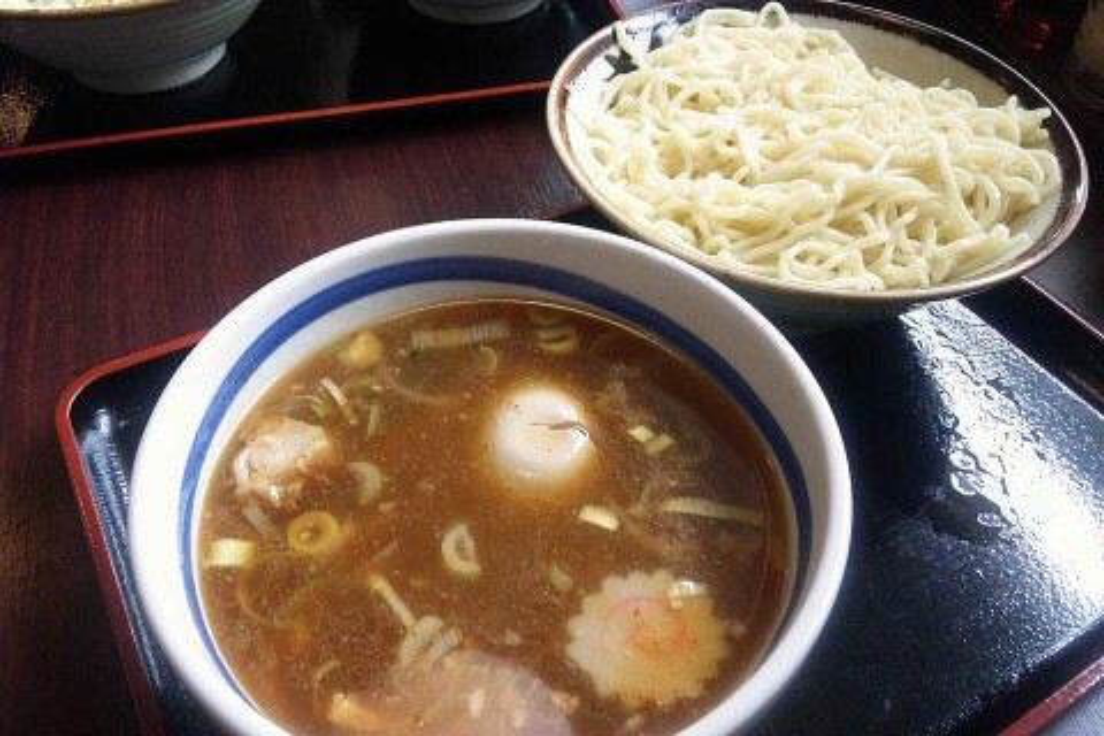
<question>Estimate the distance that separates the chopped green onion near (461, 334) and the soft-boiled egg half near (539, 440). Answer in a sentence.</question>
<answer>The actual distance between the chopped green onion near (461, 334) and the soft-boiled egg half near (539, 440) is close to 0.041 m.</answer>
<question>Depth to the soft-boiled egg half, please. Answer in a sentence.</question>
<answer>In camera coordinates, the soft-boiled egg half has a depth of 0.348 m.</answer>
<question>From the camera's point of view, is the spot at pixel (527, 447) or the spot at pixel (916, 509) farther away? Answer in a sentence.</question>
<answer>In this photo, of the spot at pixel (916, 509) and the spot at pixel (527, 447), the more distant one is the spot at pixel (916, 509).</answer>
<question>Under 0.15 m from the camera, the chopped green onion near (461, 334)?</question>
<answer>Nope.</answer>
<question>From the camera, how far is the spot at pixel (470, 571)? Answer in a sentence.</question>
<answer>As far as I can tell, the spot at pixel (470, 571) is 0.327 m from the camera.</answer>
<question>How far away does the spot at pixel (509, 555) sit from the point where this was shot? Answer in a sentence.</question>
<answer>The image puts the spot at pixel (509, 555) at a depth of 0.330 m.</answer>
